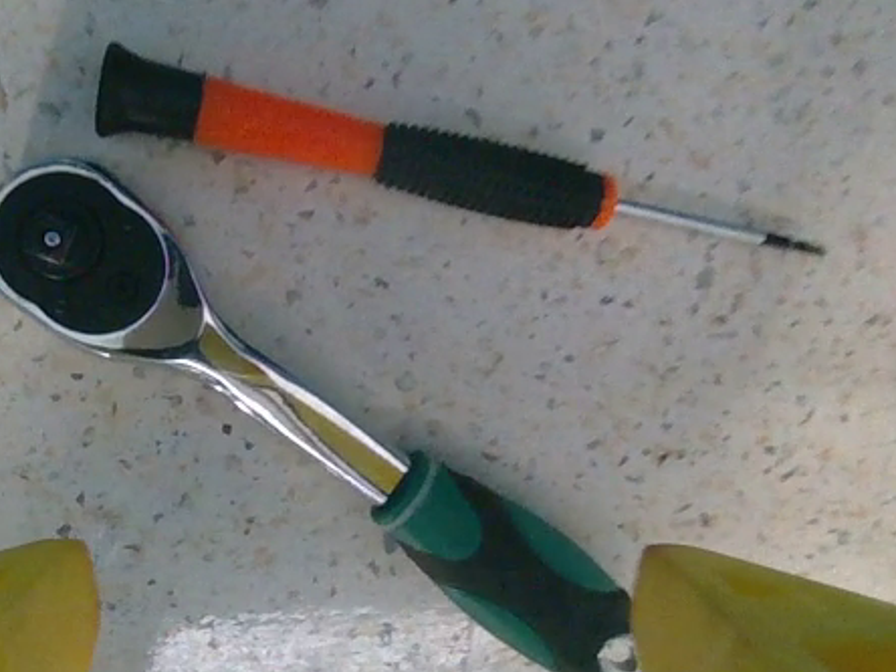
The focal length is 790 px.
Input: To approach the orange-and-black screwdriver at x=483, y=176 from the side away from the green-handled ratchet at x=75, y=249, do I come in from the right or left, in the camera view?
Output: right
Input: If the gripper were directly over the green-handled ratchet at x=75, y=249 but should be over the orange-and-black screwdriver at x=483, y=176, which way should it shift to correct the error, right or left?
Output: right
